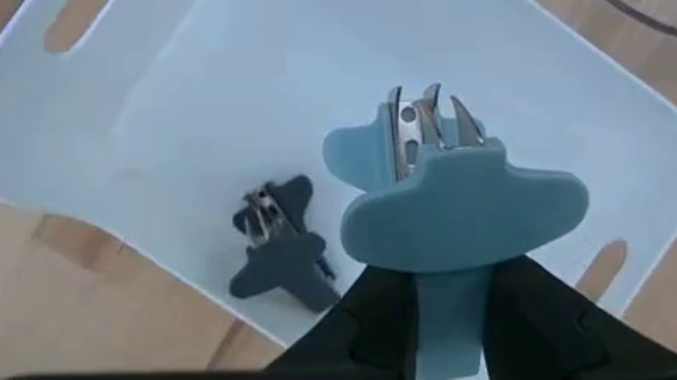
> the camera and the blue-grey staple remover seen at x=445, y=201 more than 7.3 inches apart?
No
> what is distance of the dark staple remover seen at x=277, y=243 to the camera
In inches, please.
8.5 inches
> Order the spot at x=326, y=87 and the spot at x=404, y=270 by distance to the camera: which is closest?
The spot at x=404, y=270
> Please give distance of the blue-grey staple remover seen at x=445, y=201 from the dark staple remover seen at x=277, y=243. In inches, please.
5.6 inches
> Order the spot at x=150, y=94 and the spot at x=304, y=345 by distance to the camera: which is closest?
The spot at x=304, y=345
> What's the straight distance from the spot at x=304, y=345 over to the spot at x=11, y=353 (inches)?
9.4 inches
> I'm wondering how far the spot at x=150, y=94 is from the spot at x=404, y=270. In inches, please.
7.3 inches
